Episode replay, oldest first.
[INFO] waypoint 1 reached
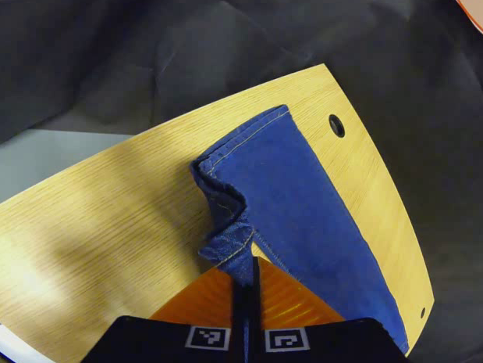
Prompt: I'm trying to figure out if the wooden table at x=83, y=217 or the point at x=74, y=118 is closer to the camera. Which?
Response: the wooden table at x=83, y=217

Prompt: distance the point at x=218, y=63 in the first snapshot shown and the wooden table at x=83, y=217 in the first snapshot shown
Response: about 684 millimeters

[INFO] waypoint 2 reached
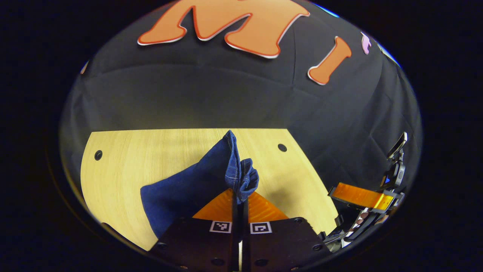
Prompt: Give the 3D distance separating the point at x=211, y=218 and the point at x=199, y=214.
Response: about 11 millimeters

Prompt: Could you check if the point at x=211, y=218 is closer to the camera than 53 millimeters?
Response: no

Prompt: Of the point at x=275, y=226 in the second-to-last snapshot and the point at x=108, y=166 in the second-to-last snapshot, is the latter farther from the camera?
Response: no

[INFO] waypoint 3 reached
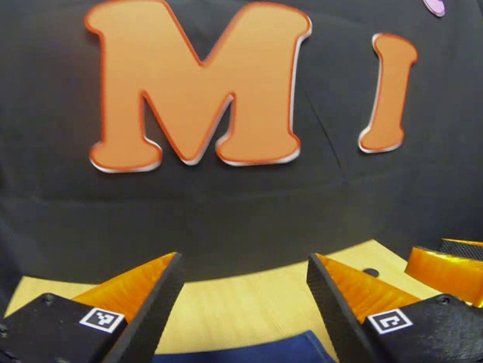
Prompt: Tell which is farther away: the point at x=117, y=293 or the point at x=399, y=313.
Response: the point at x=117, y=293

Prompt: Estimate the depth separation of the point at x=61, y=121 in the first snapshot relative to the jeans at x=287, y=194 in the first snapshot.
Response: about 529 millimeters

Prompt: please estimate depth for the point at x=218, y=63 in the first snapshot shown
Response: about 705 millimeters

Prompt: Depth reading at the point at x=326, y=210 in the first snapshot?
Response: about 416 millimeters

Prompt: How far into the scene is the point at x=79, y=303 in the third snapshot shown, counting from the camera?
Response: about 75 millimeters

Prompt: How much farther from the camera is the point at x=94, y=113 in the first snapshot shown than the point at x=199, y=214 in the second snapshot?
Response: 871 millimeters

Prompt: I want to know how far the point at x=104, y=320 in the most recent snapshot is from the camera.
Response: about 68 millimeters

